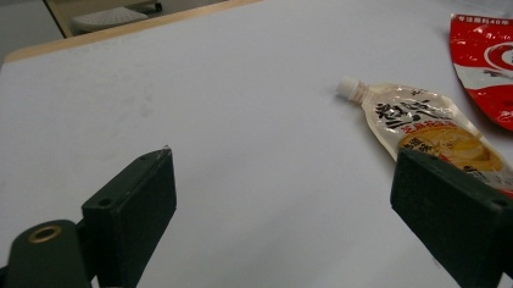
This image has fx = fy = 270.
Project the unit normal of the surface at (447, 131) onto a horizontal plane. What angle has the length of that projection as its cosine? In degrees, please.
82

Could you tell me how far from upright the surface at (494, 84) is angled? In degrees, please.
70

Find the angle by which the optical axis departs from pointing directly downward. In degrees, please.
43

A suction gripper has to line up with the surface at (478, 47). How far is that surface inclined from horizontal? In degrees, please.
9

